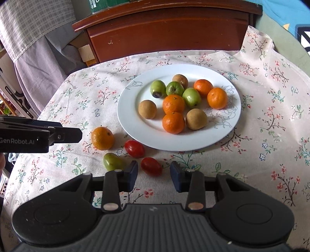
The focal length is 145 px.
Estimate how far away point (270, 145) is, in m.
0.15
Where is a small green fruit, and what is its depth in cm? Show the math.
Location: (112, 162)
Edges: (102, 162), (125, 160)
Span in the image = sqrt((125 - 102)**2 + (162 - 160)**2) = 23 px
True span ~ 2.8 cm
Distance = focal length * true span / span in the image = 145 * 2.8 / 23 = 17.7 cm
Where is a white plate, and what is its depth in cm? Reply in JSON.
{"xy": [135, 120], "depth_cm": 21.3}
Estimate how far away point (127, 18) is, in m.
0.27
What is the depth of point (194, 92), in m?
0.20
